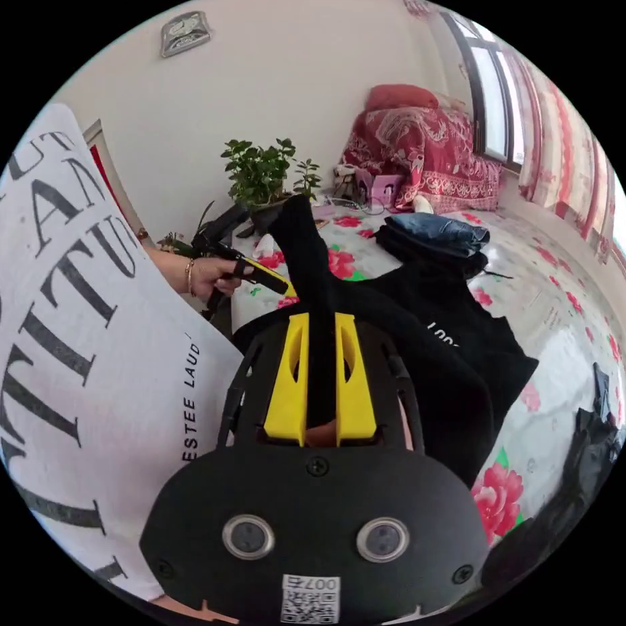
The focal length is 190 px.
Which of the surface at [342, 199] and the potted plant near [259, 169] is at the front, depth-wise? It may not be in the frame, in which case answer 'none'.
The potted plant near [259, 169], it seems.
Can you tell if the surface at [320, 151] is more than 700 mm away from the camera? Write 1 for yes and 0 for no.
1
Where in the image do you see a black garment, and how far from the camera (in millimetres)? It may not be in the frame, in which case answer 'none'.
[451, 330], 404 mm
